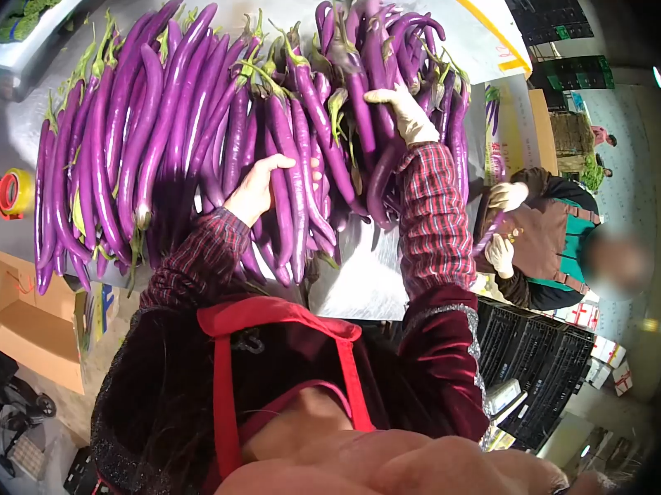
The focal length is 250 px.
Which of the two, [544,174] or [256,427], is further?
[544,174]

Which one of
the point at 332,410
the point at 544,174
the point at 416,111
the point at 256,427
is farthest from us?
the point at 544,174

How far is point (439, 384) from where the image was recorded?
0.208 meters

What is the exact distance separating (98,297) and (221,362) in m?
0.973

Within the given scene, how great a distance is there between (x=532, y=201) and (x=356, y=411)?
2.886 ft

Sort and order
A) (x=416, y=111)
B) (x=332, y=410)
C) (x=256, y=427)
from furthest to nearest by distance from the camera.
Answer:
(x=416, y=111) > (x=332, y=410) > (x=256, y=427)

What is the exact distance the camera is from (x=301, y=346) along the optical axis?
0.861 feet

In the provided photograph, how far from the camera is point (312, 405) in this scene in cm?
18.9

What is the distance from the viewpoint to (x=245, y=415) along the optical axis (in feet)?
0.528

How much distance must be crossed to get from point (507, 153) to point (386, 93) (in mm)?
1000

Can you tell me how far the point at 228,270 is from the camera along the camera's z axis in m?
0.373

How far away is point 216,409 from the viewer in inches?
6.09

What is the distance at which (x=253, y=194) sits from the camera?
0.384 m

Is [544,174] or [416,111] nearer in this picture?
[416,111]

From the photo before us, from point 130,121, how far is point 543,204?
113.0 cm

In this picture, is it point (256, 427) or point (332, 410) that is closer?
point (256, 427)

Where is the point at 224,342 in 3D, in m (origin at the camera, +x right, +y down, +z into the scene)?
(-0.104, 0.094, 0.222)

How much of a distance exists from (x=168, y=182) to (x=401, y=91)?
0.427 metres

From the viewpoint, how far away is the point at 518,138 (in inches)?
34.32

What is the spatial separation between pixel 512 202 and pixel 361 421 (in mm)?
728

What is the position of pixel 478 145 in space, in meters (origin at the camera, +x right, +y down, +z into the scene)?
(0.613, -0.418, 0.848)

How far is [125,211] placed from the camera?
0.296 m

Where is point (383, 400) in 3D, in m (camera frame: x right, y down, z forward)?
(0.053, 0.149, 0.210)
